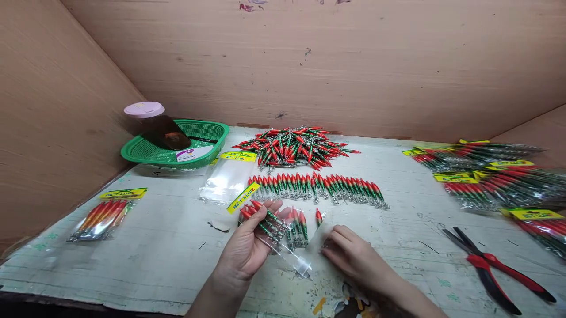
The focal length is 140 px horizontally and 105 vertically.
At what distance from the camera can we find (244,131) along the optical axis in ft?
1.86

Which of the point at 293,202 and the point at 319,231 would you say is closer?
the point at 319,231

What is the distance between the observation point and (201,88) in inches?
16.12

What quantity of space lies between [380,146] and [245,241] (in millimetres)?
622

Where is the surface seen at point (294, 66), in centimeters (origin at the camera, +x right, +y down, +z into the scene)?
(3.8, -29.8, 33.6)

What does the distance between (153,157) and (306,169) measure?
1.711 ft

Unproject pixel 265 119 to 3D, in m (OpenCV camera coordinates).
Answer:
(-0.046, -0.190, 0.493)

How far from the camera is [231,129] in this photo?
56.3 centimetres

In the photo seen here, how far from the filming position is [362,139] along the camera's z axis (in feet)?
1.85

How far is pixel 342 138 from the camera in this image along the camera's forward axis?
0.56 m

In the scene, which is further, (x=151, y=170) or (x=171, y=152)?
(x=171, y=152)

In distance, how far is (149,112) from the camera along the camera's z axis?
0.36m

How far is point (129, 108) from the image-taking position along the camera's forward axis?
1.181 feet

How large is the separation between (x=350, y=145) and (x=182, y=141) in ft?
2.07

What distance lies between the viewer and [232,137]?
1.829ft

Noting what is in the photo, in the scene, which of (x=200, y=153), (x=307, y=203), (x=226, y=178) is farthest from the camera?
(x=200, y=153)

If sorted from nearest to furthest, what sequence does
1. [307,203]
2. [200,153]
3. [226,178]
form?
[307,203] < [226,178] < [200,153]

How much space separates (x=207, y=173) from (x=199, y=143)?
7.55 inches

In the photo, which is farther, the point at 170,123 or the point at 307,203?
the point at 170,123

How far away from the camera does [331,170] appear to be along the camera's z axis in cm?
46.8

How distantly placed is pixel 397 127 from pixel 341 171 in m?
0.29

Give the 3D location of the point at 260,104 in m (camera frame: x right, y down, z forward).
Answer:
(-0.057, -0.233, 0.444)

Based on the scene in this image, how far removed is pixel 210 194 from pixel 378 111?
1.930ft
